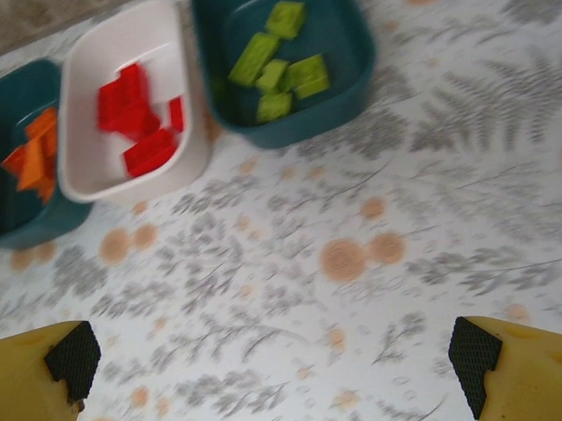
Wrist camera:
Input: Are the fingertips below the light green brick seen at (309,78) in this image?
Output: Yes.
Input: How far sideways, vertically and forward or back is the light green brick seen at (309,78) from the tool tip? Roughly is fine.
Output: It's 4 centimetres to the right, 3 centimetres up and 32 centimetres forward.
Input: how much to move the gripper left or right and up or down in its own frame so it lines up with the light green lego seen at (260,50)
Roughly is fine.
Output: The alignment correction needed for the light green lego seen at (260,50) in the gripper's frame is 1 centimetre to the left and 5 centimetres up.
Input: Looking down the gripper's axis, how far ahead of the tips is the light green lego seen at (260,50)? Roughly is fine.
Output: 38 centimetres more.
